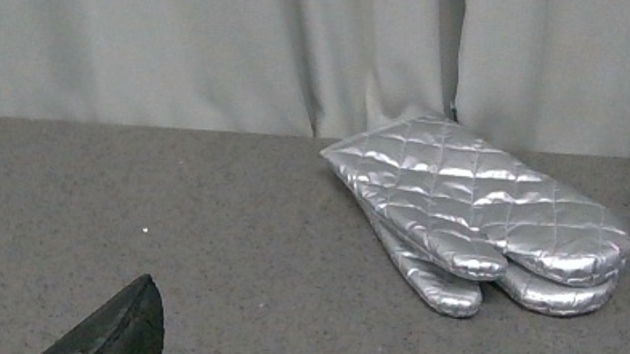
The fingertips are 11.2 inches off the table.
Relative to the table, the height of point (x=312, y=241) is 0.0 inches.
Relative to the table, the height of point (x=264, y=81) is 2.5 inches.
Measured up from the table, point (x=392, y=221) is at 1.3 inches.
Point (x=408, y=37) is 4.9 inches above the table.
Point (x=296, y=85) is 2.4 inches above the table.
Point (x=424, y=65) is 3.7 inches above the table.
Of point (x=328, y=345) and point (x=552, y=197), point (x=328, y=345) is lower.
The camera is 14.0 inches above the table.
